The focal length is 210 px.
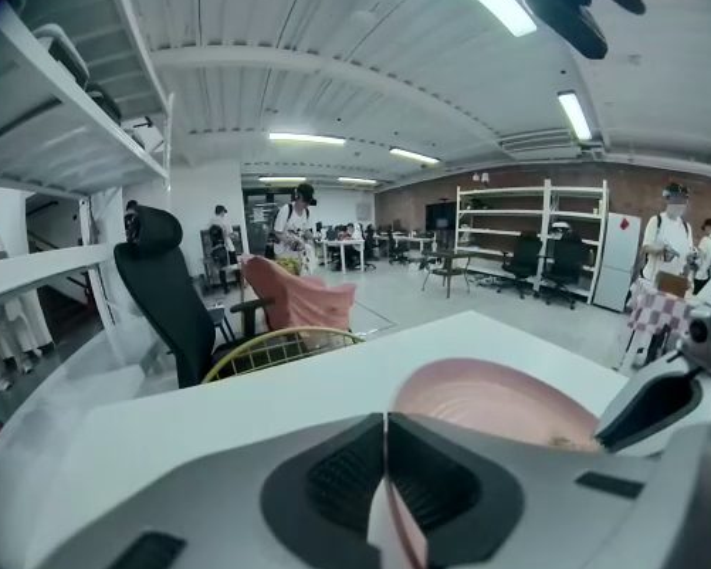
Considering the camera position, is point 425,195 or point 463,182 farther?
point 425,195

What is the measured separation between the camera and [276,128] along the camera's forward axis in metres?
3.31

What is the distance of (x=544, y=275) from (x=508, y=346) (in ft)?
12.20

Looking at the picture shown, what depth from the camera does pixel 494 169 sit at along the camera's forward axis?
412.5 cm

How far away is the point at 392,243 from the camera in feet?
19.46

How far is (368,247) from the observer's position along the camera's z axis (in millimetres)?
5846

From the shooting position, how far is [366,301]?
120.56 inches

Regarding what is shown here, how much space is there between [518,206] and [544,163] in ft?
3.61

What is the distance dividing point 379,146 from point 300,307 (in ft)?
14.70

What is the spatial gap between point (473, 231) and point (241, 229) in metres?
5.23

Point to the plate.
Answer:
(495,402)

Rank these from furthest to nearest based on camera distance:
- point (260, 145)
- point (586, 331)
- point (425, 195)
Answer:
point (425, 195)
point (260, 145)
point (586, 331)

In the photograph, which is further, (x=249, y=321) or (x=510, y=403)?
(x=249, y=321)

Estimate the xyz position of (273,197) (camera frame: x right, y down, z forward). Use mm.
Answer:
(-2240, -2351, 5644)

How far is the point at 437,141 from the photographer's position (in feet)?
12.73

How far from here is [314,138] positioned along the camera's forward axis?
3083 millimetres

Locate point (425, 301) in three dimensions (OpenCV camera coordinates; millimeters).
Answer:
(989, 235, 2954)

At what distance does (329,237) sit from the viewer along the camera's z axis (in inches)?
214.30
